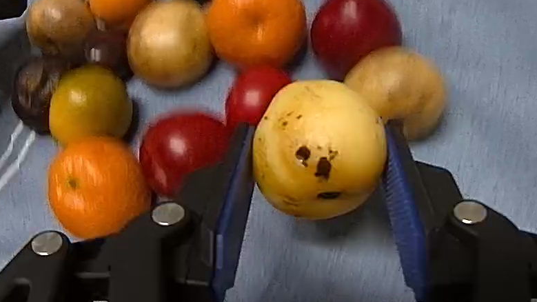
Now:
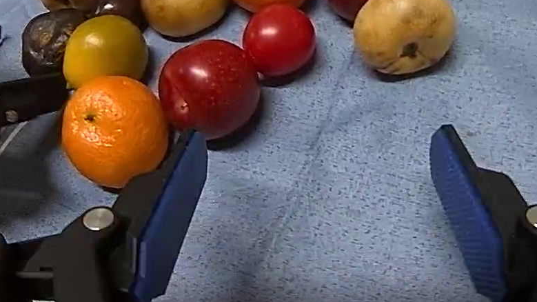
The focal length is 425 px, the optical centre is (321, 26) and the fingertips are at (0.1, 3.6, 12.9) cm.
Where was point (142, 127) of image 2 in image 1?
[122, 195]
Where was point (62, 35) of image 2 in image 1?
[49, 82]
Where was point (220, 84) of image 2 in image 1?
[198, 159]
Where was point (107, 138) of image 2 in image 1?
[89, 204]
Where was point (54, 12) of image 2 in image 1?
[42, 56]
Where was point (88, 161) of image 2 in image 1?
[72, 223]
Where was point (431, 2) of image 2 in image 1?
[421, 76]
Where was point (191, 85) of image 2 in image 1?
[169, 159]
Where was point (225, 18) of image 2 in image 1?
[211, 70]
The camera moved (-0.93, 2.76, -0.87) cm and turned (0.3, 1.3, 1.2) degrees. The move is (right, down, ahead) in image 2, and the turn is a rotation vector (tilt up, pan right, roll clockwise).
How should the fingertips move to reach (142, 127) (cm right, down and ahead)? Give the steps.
Same point in image 1: (122, 195)
Lens distortion: too large to triangulate
Depth ~ 14.1 cm
Right of the camera ~ -6.5 cm
Down from the camera ~ 3.7 cm
From the fingertips = (right, down, depth) - fingertips = (-6.5, 3.7, 14.1) - (0.1, 3.6, 12.9) = (-6.6, 0.1, 1.2) cm
Between the fingers? no
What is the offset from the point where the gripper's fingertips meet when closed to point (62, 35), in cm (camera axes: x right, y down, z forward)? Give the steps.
Same point in image 1: (49, 82)
Lens distortion: too large to triangulate
Depth ~ 18.4 cm
Right of the camera ~ -13.0 cm
Down from the camera ~ 0.5 cm
From the fingertips = (right, down, depth) - fingertips = (-13.0, 0.5, 18.4) - (0.1, 3.6, 12.9) = (-13.1, -3.1, 5.5) cm
Between the fingers? no
